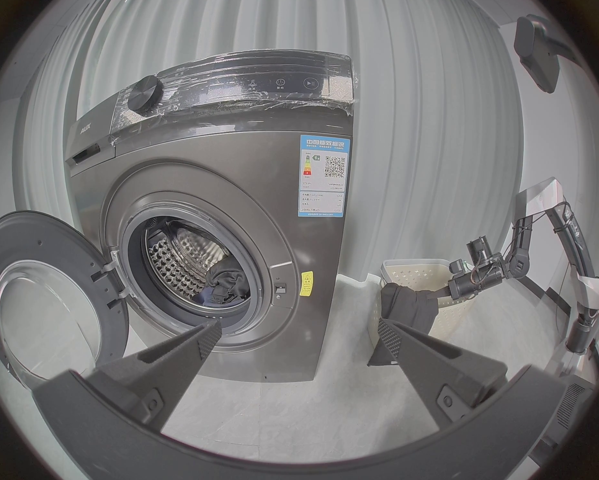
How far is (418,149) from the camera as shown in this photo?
706 millimetres

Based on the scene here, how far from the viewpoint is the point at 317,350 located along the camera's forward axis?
390 mm

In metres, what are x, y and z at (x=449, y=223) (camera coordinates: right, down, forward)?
(1.045, -0.111, 0.919)

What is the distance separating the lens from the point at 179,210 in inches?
8.77

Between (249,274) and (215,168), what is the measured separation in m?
0.179

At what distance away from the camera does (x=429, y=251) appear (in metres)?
1.001

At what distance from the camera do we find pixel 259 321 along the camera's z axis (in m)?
0.335

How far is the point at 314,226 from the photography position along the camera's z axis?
246 millimetres

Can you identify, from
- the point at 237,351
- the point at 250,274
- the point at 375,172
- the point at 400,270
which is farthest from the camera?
the point at 375,172

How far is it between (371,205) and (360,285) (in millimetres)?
512

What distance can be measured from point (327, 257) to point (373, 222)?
70.8 cm

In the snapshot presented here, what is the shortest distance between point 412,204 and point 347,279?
2.058 ft

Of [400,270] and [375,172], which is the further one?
[375,172]

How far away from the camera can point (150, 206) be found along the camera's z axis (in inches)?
8.55

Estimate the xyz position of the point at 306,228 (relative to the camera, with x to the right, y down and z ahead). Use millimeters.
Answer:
(10, -17, 247)

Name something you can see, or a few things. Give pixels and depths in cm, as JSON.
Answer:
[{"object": "drum", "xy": [181, 249], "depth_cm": 58.5}]

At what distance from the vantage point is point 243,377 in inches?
17.80

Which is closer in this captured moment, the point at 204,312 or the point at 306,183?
the point at 306,183
